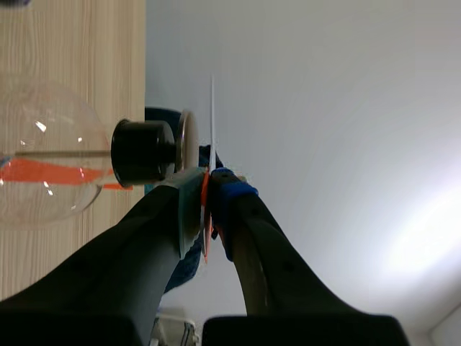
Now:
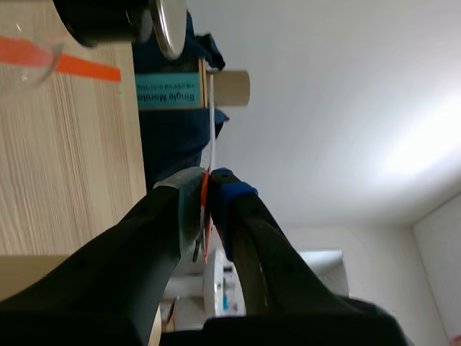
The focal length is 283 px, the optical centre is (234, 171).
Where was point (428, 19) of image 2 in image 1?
[400, 131]
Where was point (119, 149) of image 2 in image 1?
hidden
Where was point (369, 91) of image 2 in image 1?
[358, 191]
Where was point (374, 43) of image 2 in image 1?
[357, 149]
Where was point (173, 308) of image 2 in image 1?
out of view
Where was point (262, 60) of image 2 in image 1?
[258, 163]
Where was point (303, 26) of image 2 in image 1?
[293, 136]
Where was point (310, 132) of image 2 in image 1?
[306, 229]
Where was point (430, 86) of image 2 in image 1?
[414, 186]
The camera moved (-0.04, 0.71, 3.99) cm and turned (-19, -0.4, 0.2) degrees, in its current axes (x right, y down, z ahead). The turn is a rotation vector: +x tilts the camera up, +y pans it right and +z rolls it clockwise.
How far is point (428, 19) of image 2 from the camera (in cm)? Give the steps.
Match in image 1: (400, 131)
Lens distortion: small
Without the rotation = (400, 131) rotated by (19, 0.4, -0.2) degrees = (421, 25)
Shift in x = 421 - 428 = -7 px, too small to triangulate
Estimated depth ≈ 91.2 cm
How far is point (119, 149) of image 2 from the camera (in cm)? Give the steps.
Match in image 1: hidden, so can't triangulate
Estimated depth ≈ 41.5 cm
